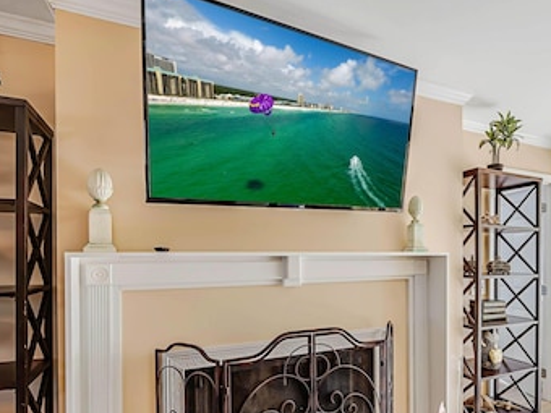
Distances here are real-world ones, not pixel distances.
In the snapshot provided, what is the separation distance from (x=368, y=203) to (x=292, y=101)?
0.68 metres

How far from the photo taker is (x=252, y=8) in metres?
1.98

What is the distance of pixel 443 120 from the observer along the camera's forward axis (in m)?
2.57

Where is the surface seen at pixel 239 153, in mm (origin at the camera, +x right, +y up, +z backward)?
(-143, 226, -1898)

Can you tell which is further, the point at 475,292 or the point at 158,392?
the point at 475,292

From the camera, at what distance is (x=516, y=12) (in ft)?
5.76

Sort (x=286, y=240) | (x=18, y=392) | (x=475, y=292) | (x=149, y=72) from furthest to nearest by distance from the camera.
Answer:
1. (x=475, y=292)
2. (x=286, y=240)
3. (x=149, y=72)
4. (x=18, y=392)

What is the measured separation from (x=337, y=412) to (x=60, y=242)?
5.19ft

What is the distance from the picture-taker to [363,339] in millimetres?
2151

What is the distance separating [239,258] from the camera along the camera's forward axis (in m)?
1.97

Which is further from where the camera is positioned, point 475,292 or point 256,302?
point 475,292

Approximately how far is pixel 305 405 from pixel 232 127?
1.47 meters

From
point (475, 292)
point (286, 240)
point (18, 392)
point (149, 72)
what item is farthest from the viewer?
point (475, 292)

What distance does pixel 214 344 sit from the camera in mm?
1912

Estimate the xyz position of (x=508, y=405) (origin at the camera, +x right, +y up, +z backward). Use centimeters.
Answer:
(180, -154, -264)

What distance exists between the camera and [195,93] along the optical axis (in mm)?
1816

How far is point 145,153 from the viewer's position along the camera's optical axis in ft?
6.18

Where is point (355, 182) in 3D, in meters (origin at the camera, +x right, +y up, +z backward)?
(0.45, 0.12, -2.13)

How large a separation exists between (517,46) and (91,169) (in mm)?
2157

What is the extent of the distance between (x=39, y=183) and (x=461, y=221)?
2371mm

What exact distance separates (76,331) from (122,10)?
139cm

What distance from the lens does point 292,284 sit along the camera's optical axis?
2.03 m

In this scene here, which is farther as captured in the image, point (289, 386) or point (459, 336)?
point (459, 336)
